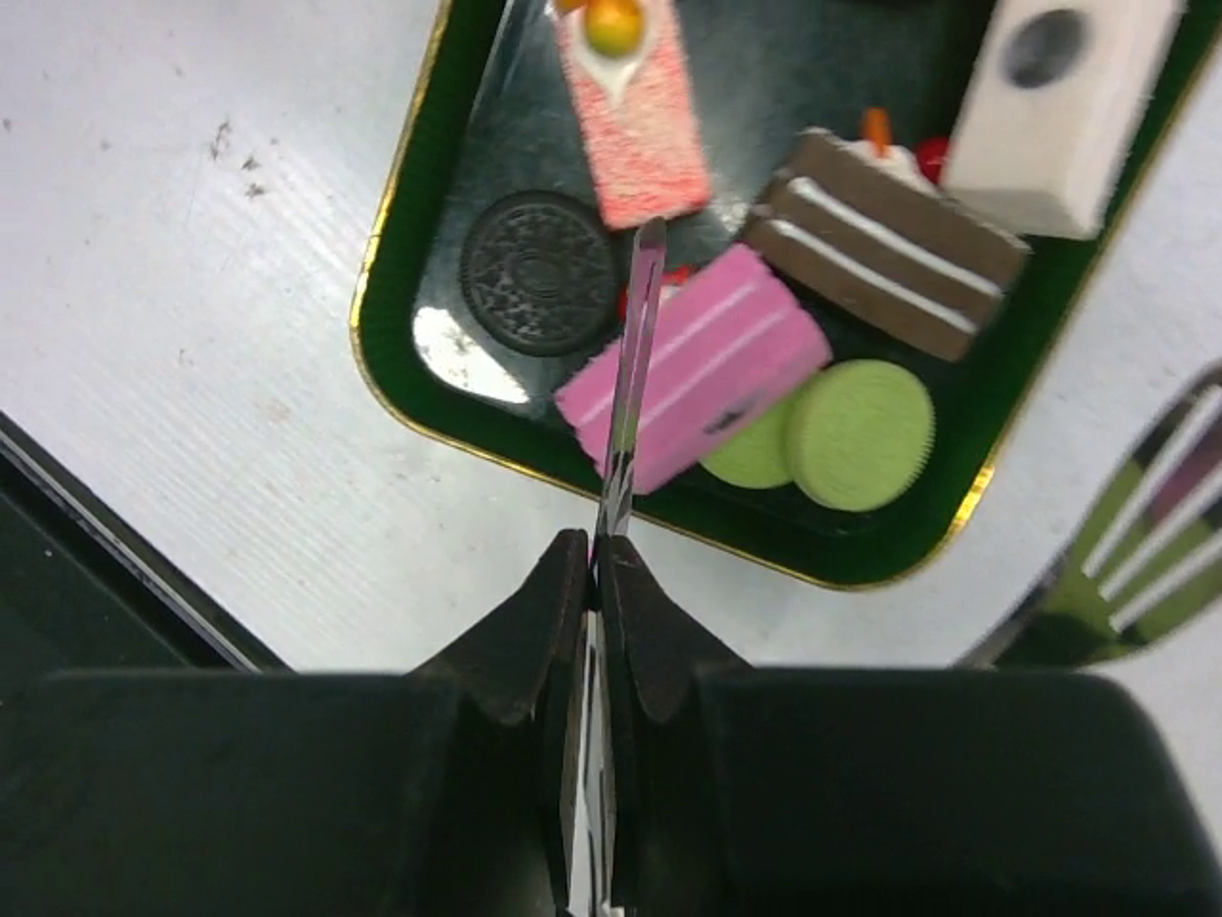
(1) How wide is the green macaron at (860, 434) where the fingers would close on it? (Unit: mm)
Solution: 42 mm.
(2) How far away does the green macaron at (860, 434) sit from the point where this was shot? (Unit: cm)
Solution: 21.2 cm.
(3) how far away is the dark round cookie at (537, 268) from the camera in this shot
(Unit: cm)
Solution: 20.6 cm.
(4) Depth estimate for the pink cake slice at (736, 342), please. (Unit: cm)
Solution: 18.6 cm.
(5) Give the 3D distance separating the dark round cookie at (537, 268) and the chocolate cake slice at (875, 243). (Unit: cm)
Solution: 8.9 cm.
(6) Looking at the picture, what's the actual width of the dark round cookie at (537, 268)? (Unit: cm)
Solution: 4.3 cm.
